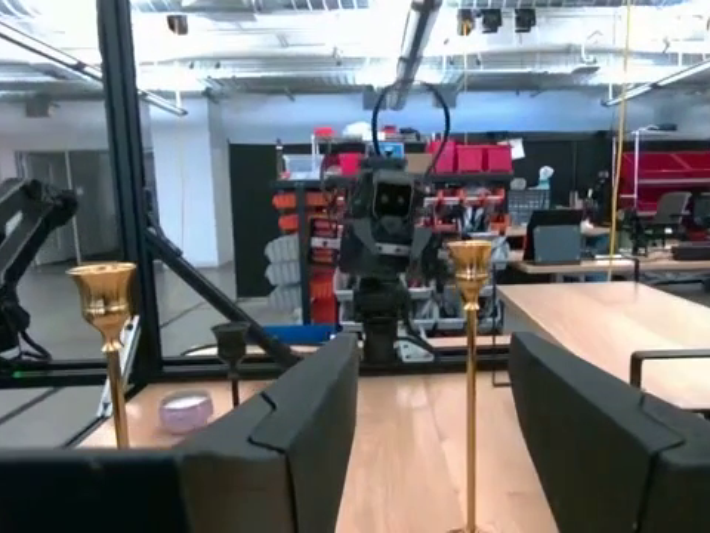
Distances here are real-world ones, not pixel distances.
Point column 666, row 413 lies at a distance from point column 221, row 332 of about 38.4 cm.
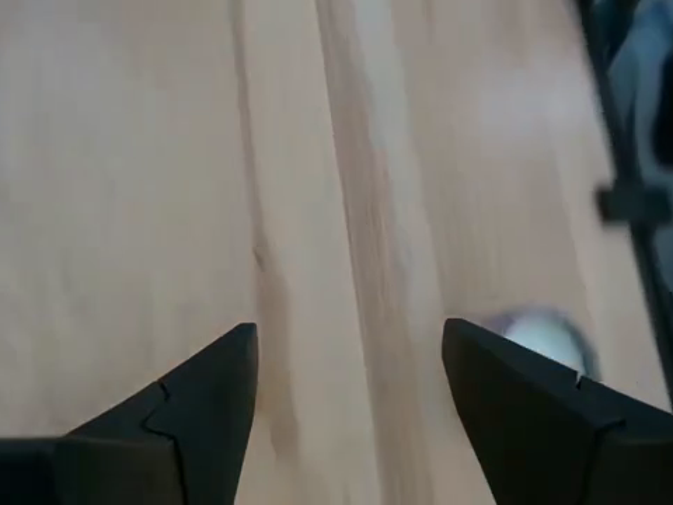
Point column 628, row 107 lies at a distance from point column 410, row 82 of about 16.1 cm.
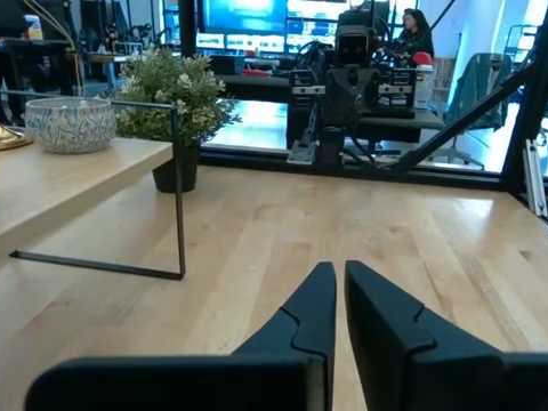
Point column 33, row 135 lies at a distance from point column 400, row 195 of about 55.3 cm.
